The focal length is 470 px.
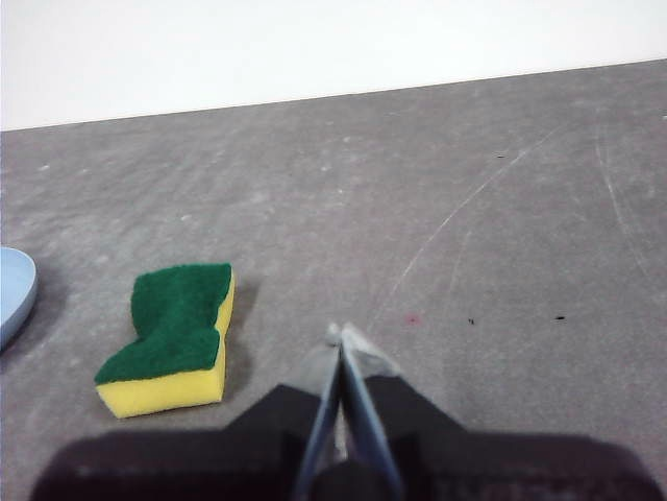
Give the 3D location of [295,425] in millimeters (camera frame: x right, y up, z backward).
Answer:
(-8, -30, -80)

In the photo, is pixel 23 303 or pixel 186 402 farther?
pixel 23 303

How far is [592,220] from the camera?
1.228 feet

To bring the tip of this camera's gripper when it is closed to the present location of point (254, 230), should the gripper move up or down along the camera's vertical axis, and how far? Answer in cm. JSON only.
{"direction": "up", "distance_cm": 4.4}

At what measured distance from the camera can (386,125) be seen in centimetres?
61.5

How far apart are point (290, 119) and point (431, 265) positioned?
1.374 feet

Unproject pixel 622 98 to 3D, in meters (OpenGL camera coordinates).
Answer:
(0.345, 0.185, -0.581)

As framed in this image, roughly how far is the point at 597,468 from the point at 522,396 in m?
0.215

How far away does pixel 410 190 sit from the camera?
458 millimetres

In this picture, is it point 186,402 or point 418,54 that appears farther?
point 418,54

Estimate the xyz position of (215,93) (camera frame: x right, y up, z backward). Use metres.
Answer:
(-0.209, 0.258, -0.780)

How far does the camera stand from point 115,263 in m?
0.419

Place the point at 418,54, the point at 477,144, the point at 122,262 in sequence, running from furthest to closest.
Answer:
the point at 418,54, the point at 477,144, the point at 122,262

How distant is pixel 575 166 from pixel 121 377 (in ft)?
1.383

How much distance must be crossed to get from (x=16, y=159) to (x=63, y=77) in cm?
17.3

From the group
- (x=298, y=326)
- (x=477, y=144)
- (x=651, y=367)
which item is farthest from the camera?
(x=477, y=144)

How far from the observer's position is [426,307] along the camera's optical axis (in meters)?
0.318

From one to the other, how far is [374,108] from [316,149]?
0.158 metres

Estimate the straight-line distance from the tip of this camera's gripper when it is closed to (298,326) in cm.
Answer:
19.0

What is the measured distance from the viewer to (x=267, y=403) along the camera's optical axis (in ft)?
0.290

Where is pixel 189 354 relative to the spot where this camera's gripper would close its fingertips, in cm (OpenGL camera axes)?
(-8.4, -3.2, -12.7)

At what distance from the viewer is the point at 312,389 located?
0.094 m

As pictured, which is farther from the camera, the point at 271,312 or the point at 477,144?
the point at 477,144

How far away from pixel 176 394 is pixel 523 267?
24.4 cm

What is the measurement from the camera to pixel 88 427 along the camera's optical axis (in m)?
0.272

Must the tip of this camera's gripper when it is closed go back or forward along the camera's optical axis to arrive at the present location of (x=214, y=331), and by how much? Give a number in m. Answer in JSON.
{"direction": "forward", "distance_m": 0.149}

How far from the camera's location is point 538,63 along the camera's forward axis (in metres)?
0.706
